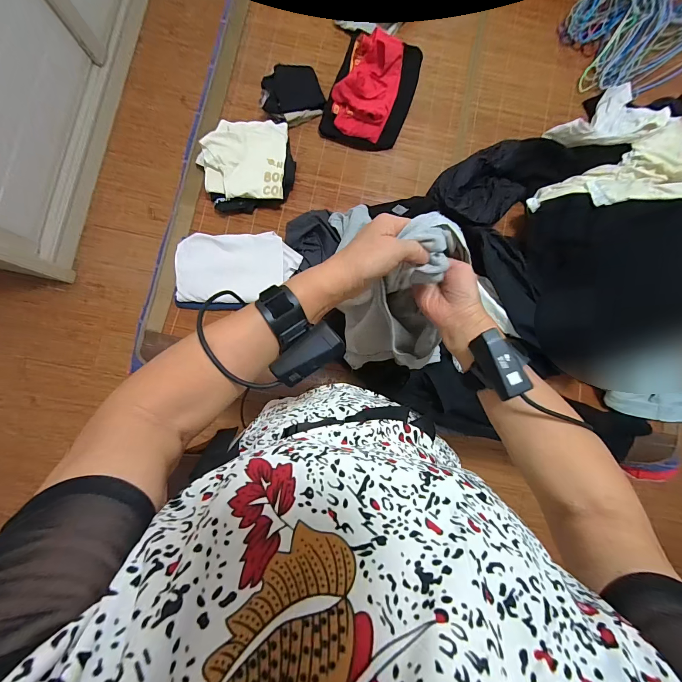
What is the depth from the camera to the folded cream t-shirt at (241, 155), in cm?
86.5
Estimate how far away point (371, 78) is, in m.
0.84
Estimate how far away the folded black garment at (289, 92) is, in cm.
92.7
